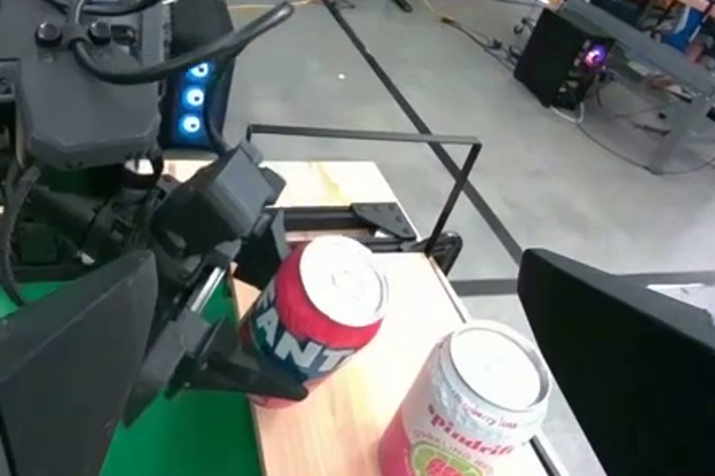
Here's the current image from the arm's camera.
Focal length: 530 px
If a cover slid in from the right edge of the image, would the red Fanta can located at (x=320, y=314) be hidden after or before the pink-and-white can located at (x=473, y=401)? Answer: After.
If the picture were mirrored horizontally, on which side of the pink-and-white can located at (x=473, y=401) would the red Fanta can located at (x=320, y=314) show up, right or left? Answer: Right.
